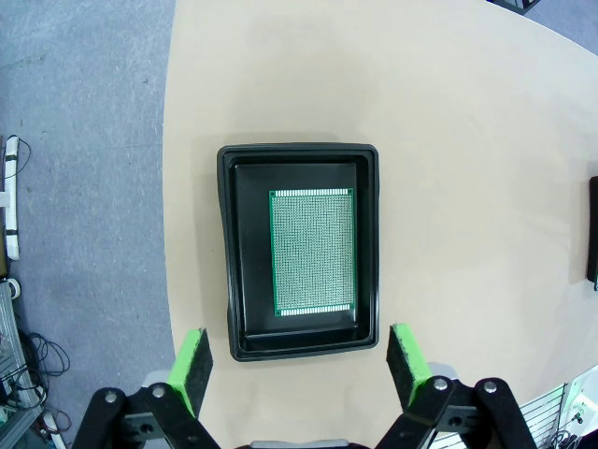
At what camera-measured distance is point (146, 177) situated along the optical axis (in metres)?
1.113

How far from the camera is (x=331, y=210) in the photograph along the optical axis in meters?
0.315

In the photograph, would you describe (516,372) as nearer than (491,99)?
No

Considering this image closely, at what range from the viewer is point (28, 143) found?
3.313ft

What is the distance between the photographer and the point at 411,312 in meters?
0.345

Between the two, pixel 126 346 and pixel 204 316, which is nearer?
pixel 204 316

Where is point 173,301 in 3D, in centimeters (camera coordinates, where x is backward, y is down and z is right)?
(-30.2, 6.9, -12.1)

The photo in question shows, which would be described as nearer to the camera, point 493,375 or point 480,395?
point 480,395

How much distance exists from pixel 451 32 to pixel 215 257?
0.368m

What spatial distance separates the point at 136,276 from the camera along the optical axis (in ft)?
3.732

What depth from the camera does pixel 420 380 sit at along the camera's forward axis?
97 mm

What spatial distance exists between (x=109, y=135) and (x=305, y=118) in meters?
1.068

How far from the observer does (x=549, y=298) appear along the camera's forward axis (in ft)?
1.269

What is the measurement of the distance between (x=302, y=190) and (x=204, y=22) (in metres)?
0.196

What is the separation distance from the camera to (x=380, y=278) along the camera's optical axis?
334 millimetres

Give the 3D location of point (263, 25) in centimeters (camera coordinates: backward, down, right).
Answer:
(-29.2, -20.1, -3.6)

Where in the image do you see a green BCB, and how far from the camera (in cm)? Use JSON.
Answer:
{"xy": [313, 253], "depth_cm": 31.7}

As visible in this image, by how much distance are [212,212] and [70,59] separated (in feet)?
4.215
